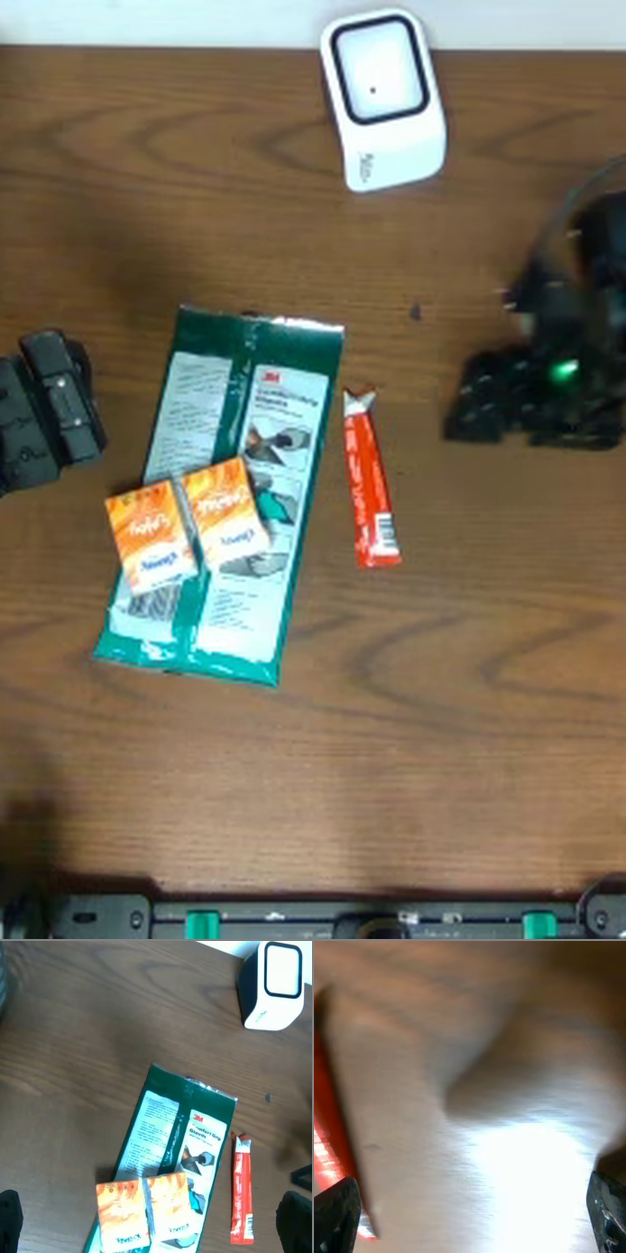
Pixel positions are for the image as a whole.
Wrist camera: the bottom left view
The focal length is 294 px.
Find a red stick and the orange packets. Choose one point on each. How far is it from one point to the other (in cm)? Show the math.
Red stick: at (243, 1189), depth ≈ 40.4 cm
Orange packets: at (122, 1212), depth ≈ 33.2 cm
Offset in the image plane ≈ 16.0 cm
Depth offset = 40.4 - 33.2 = 7.2 cm
Total distance = √(offset in the image plane² + depth offset²) = √(16.0² + 7.2²) = 17.5 cm
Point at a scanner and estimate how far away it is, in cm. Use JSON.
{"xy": [271, 985], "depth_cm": 45.6}
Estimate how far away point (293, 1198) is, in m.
0.087
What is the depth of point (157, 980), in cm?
48.5
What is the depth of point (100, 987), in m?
0.454
